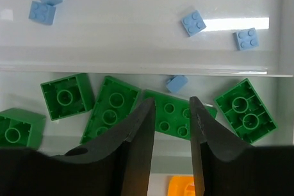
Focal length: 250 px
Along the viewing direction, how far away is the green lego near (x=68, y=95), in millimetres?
209 mm.

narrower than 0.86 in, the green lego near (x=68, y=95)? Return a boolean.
False

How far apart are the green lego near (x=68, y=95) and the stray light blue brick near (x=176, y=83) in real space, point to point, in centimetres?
9.1 cm.

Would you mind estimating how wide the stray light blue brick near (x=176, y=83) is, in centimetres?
1.7 cm.

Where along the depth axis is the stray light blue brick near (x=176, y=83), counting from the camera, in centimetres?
20.8 cm.

